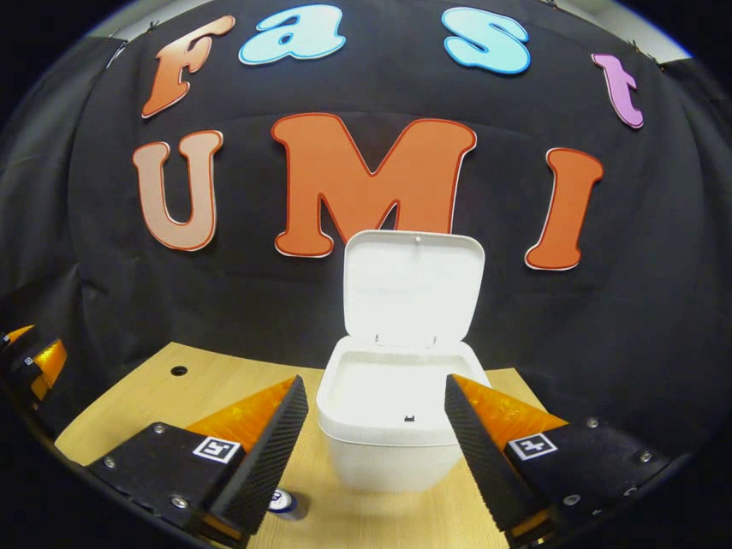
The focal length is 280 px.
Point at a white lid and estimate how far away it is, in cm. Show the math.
Position in the image: (413, 275)
Endpoints: (344, 285), (478, 293)
Span in the image = √((478 − 344)² + (293 − 285)²) = 134 px
Physical span ≈ 18.8 cm
Depth = focal length × physical span / span in the image = 280 × 18.8 / 134 = 39.3 cm
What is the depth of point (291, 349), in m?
0.63
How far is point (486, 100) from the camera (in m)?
0.38
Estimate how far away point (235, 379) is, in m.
0.59
